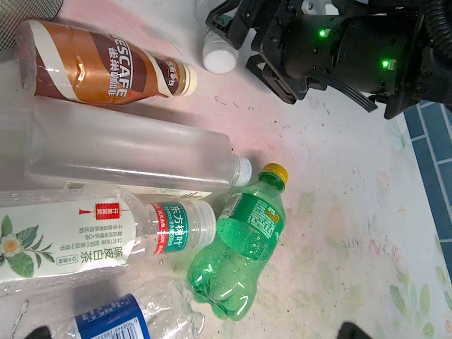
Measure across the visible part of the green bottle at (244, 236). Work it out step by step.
Real size ≈ 16.0 cm
Edge pixels: (211, 305), (280, 165)
Size in pixels = sqrt((280 - 211)^2 + (305 - 165)^2) = 156 px
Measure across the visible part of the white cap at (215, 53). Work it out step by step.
Real size ≈ 4.5 cm
Edge pixels: (203, 45), (233, 67)
Size in pixels = sqrt((233 - 203)^2 + (67 - 45)^2) = 37 px
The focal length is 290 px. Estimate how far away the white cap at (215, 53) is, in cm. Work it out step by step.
Depth = focal length * real size / size in pixels = 290 * 4.5 / 37 = 35.3 cm
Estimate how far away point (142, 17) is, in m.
0.34
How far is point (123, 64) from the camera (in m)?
0.24
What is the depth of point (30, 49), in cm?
20.7
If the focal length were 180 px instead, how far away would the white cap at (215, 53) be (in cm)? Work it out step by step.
Depth = focal length * real size / size in pixels = 180 * 4.5 / 37 = 21.9 cm
